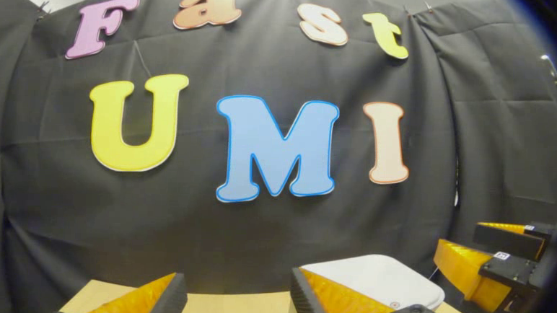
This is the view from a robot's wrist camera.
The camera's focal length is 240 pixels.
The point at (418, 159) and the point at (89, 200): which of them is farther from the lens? It would be the point at (418, 159).
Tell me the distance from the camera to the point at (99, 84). Looks like 0.434 metres.
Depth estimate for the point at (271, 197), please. Roughly 0.518 metres from the viewpoint.
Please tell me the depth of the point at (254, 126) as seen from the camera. 0.505 metres from the camera.
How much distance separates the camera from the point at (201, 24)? The point at (201, 24) sits about 0.492 metres away.
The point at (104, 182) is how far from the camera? Estimated at 0.432 metres.
